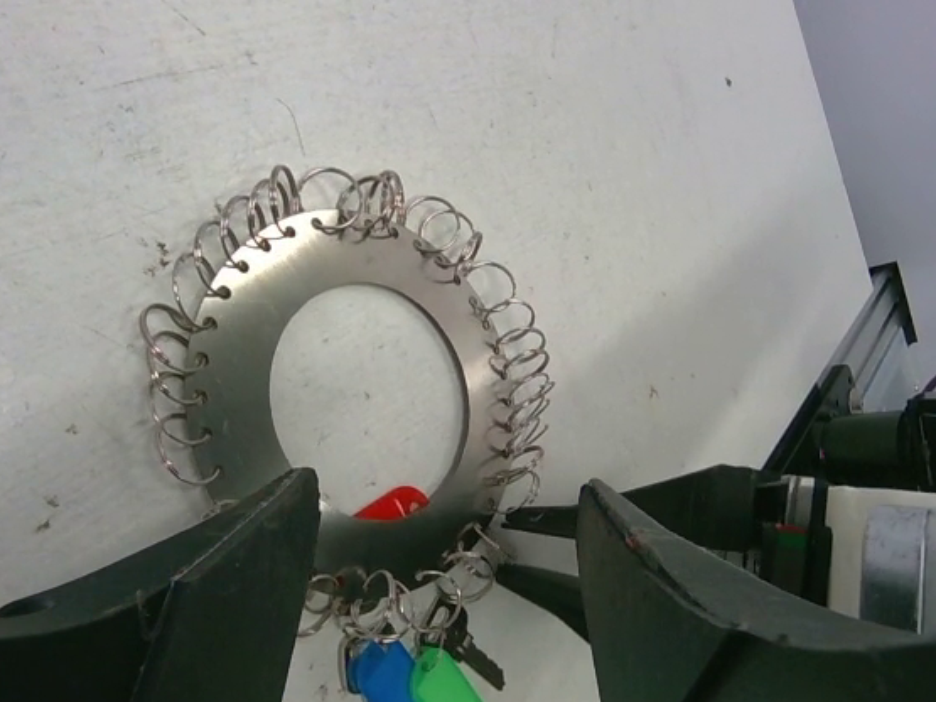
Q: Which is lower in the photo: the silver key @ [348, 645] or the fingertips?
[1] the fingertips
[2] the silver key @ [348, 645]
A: 2
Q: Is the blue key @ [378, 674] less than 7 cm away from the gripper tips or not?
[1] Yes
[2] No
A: 2
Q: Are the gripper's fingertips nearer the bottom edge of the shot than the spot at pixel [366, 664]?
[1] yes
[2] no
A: 2
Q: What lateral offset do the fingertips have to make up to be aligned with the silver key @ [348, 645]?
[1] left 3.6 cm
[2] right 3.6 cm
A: 1
